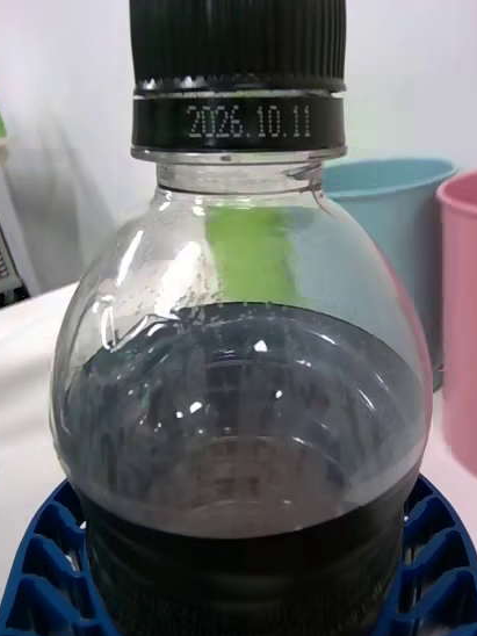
Query: Tell me the distance from the viewpoint to point (403, 36). Give it in millimeters. No need to be exact. Just the number.
Result: 442
Query: Is point (420, 312) located more distant from the camera compared to point (63, 230)? True or false?
Result: False
Query: Distance between point (420, 312) and point (403, 36) please
Give it in millimeters. No need to be exact. Just the number.
Result: 279
